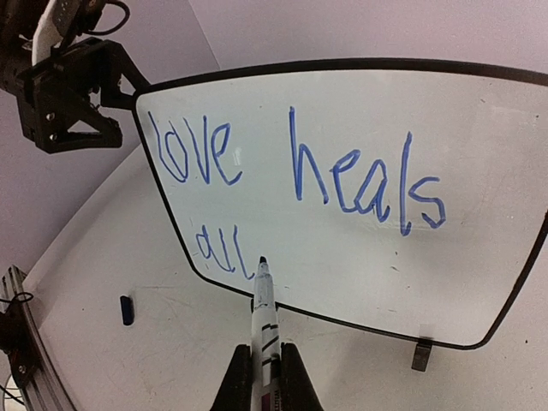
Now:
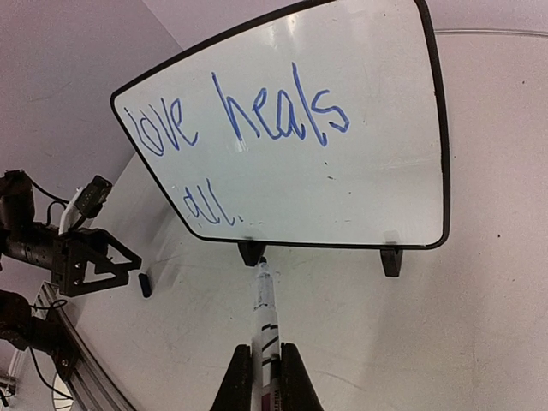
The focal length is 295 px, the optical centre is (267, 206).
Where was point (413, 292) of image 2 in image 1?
[435, 389]
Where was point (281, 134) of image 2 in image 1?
[356, 208]
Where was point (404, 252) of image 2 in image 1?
[435, 347]
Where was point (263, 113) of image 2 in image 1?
[343, 179]
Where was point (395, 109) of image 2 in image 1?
[500, 220]
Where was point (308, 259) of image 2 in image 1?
[328, 333]
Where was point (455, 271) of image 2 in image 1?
[479, 372]
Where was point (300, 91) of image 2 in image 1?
[404, 169]
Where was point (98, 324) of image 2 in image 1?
[66, 336]
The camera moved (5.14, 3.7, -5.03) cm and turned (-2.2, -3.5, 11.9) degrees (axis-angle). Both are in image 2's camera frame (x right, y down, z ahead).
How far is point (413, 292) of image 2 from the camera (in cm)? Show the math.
Match in image 1: (435, 389)
Lens distortion: too large to triangulate
Depth by eye ≈ 23.4 cm
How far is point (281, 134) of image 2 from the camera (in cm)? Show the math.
Match in image 1: (356, 208)
Lens distortion: small
With the camera's turn undone = (356, 208) rotated by (2.2, 3.5, -11.9) degrees = (373, 176)
Parallax in x = 373 − 281 = 92 px
Pixels from centre = 373 − 267 = 106 px
Depth = (focal length × move right − pixels from centre × move ahead) ÷ parallax = (295 × 5.14 − 106 × (-5.03)) ÷ 92 = (1516.3 − (-533.18)) ÷ 92 = 2049.48 ÷ 92 = 22.3 cm
